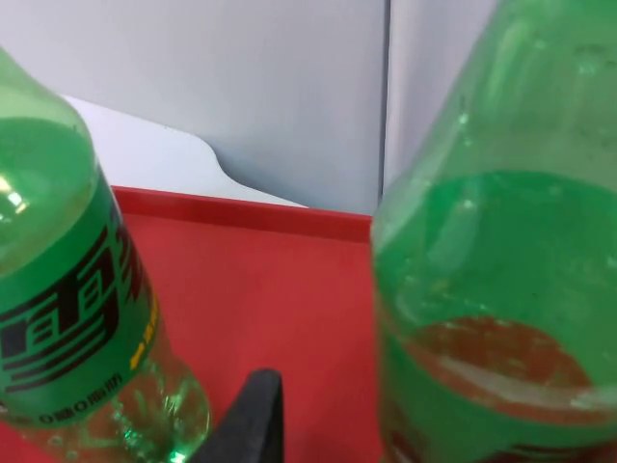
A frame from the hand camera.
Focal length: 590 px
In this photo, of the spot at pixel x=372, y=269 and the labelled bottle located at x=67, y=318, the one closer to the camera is the labelled bottle located at x=67, y=318.
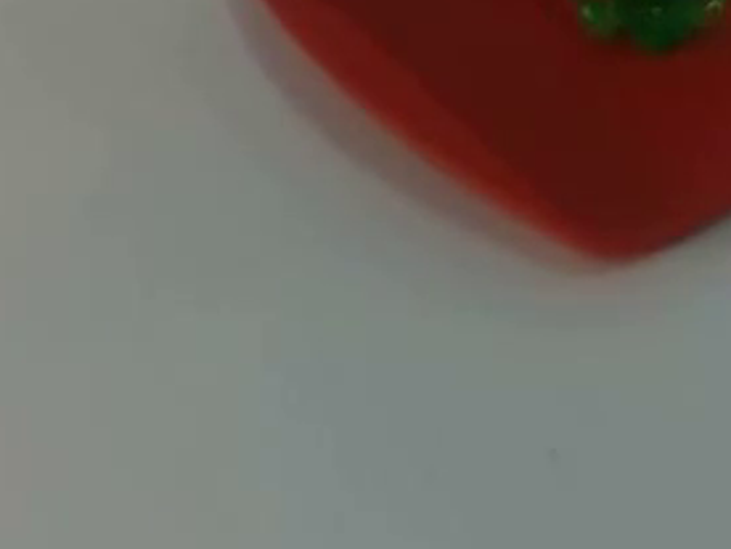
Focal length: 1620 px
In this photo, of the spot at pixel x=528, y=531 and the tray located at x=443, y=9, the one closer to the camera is the spot at pixel x=528, y=531.
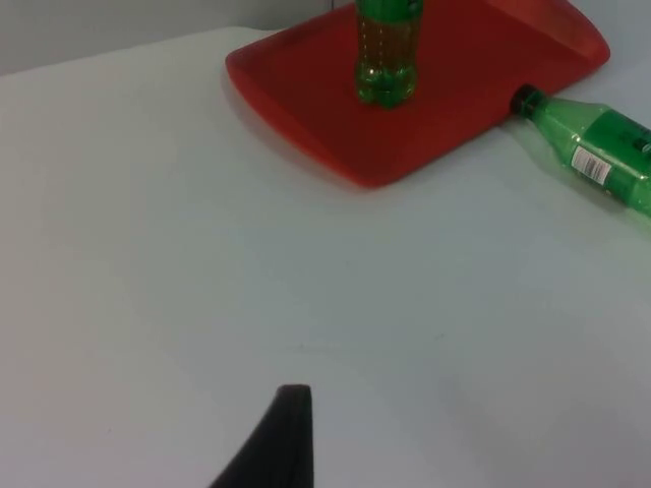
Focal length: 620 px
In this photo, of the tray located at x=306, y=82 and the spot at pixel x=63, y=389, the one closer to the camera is the spot at pixel x=63, y=389.
